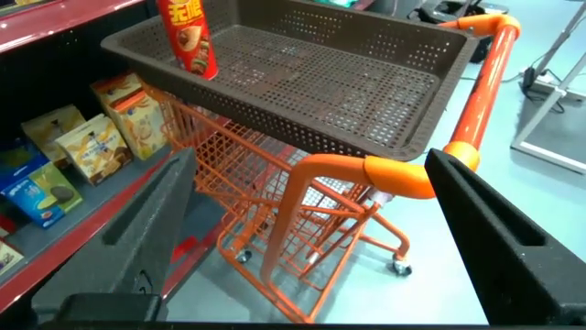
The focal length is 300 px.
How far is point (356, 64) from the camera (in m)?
0.558
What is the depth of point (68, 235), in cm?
60.2
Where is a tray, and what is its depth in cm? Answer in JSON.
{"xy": [367, 101], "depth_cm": 49.1}
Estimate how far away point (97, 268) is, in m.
0.067
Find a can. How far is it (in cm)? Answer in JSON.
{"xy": [188, 37], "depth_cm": 45.1}
